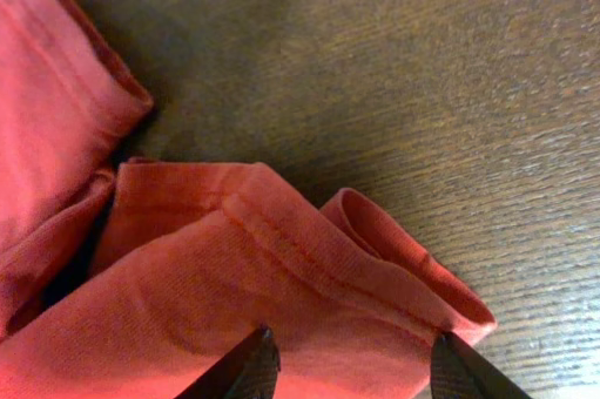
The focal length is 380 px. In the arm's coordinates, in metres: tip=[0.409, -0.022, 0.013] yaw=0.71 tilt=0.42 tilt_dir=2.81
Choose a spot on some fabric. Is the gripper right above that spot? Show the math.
Fabric: pixel (223, 258)
Where the gripper would land: (358, 337)
Error right in the picture ≈ -0.035 m
Error up in the picture ≈ 0.022 m
Picture right, in the arm's axes = (cos(yaw), sin(yaw)) = (cos(0.71), sin(0.71)) = (0.758, 0.652)
Picture up, in the arm's axes = (-sin(yaw), cos(yaw)) = (-0.652, 0.758)
Move = error right × picture right + error up × picture up = -0.035 × (0.758, 0.652) + 0.022 × (-0.652, 0.758) = (-0.041, -0.006) m
New position = tip + move = (0.409, -0.022) + (-0.041, -0.006) = (0.368, -0.028) m
Length of the move = √((-0.041)² + (-0.006)²) = 0.041 m
Lined up (within 0.02 m)? 0.041 ≥ 0.02, so no
